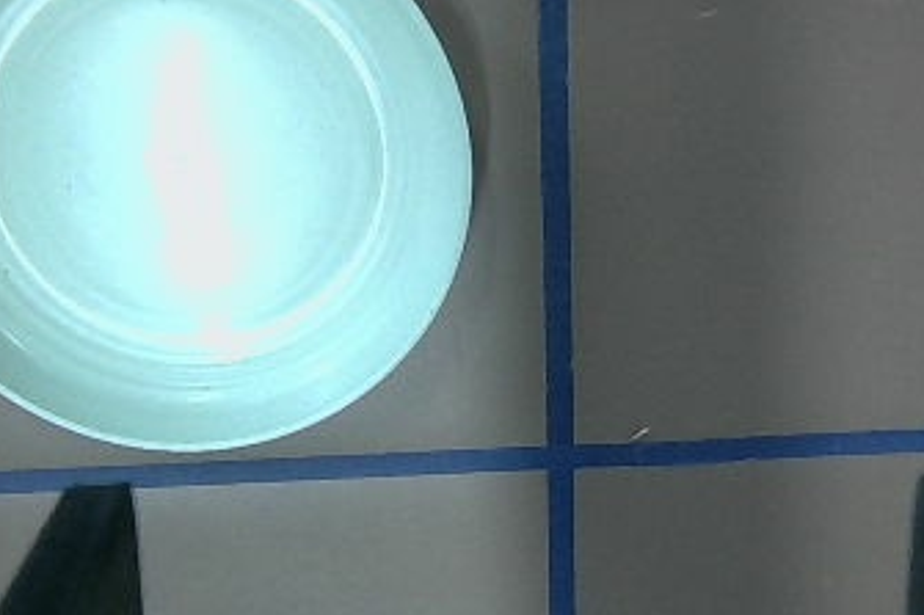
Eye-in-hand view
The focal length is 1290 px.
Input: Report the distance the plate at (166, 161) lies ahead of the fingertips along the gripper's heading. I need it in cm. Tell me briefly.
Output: 27.6 centimetres ahead.
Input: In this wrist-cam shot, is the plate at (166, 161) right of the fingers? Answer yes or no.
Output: No
